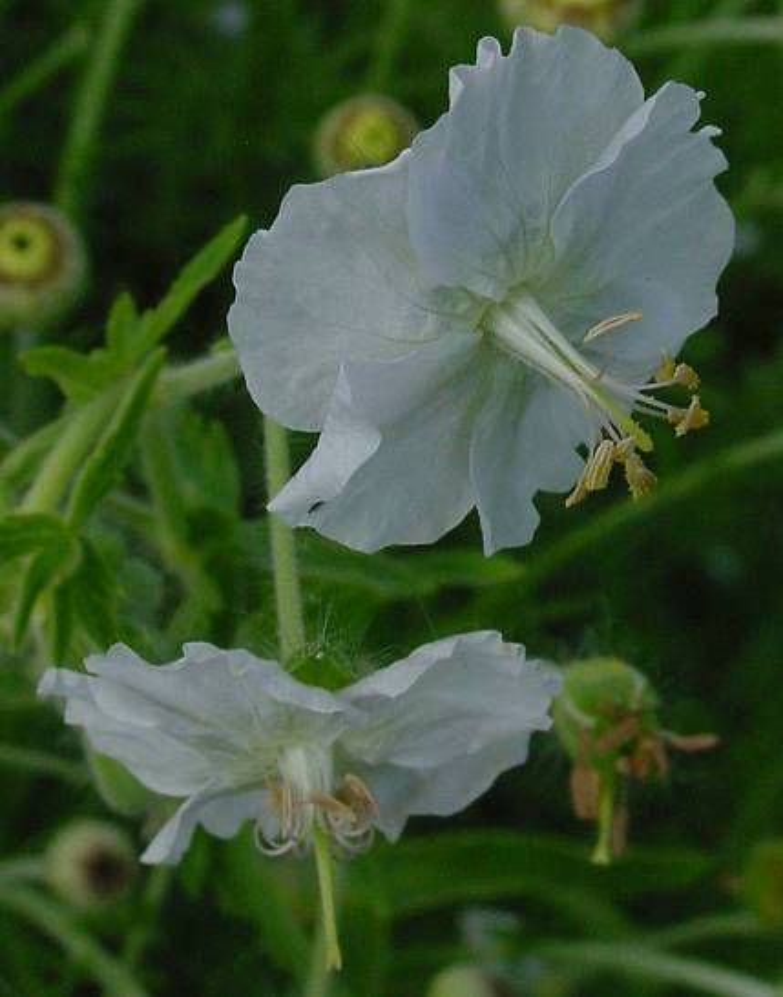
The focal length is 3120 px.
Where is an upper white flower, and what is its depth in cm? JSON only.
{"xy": [488, 298], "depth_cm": 13.8}
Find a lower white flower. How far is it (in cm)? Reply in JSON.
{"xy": [311, 742], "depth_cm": 14.1}
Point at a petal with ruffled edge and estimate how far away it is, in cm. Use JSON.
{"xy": [194, 714], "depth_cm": 13.8}
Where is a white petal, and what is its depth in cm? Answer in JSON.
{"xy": [643, 234], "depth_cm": 14.0}
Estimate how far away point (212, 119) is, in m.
0.214
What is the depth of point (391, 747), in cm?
14.3
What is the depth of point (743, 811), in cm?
20.5
